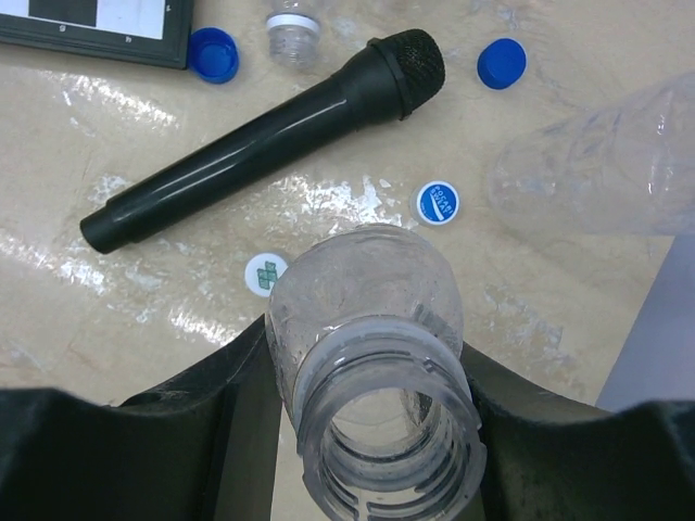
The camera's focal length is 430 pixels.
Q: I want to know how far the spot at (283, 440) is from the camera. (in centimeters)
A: Around 29.7cm
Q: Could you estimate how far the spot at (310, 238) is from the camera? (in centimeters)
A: Around 28.7cm
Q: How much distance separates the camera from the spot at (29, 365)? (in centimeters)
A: Around 27.1cm
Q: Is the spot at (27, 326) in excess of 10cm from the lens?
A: Yes
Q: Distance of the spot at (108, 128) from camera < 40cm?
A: Yes
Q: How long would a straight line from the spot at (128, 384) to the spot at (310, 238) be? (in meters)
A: Around 0.154m
